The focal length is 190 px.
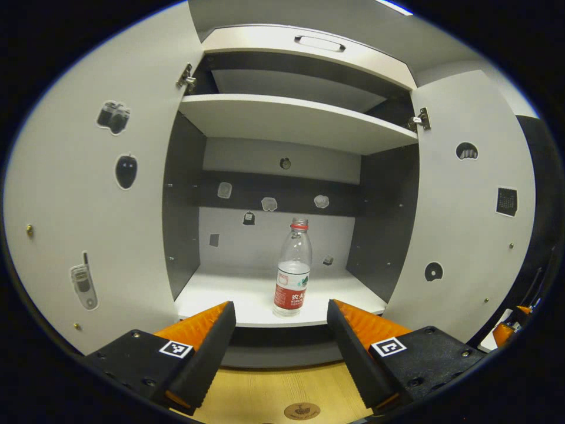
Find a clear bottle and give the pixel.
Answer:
(292, 271)

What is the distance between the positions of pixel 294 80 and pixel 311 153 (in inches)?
10.44

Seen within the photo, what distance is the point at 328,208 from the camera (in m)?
0.59

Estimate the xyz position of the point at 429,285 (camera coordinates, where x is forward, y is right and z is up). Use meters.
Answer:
(0.246, 0.278, -0.156)

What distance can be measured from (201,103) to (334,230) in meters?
0.55

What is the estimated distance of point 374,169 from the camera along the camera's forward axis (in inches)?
19.92

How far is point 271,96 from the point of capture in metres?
0.27

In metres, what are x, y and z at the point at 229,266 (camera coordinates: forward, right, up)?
(0.558, -0.169, -0.196)

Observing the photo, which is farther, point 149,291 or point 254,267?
point 254,267

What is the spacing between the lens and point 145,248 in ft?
0.64

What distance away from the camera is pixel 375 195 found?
496 mm

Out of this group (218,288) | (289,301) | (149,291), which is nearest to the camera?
(149,291)

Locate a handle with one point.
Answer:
[319,42]

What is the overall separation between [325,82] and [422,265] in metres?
0.54

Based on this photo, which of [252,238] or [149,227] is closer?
[149,227]

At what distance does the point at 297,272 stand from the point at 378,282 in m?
0.28

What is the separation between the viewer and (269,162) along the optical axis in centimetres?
54.9

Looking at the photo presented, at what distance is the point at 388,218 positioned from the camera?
42.9 centimetres

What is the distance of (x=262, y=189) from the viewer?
553 mm
